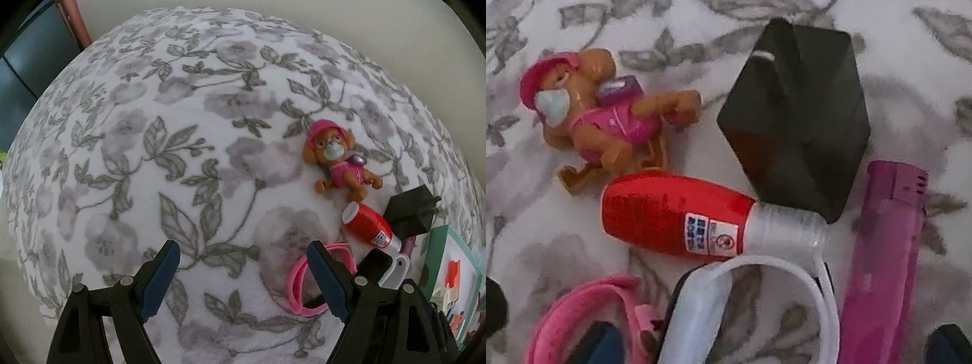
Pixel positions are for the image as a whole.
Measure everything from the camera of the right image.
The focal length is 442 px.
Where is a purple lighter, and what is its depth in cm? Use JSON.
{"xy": [878, 289], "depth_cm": 12.5}
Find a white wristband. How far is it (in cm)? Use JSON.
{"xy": [763, 346], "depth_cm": 13.4}
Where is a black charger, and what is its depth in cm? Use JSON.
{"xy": [799, 124], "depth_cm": 10.5}
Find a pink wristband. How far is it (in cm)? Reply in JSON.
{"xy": [572, 326], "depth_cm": 14.4}
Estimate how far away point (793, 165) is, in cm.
11.5
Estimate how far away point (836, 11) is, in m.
0.177
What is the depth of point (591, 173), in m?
0.167
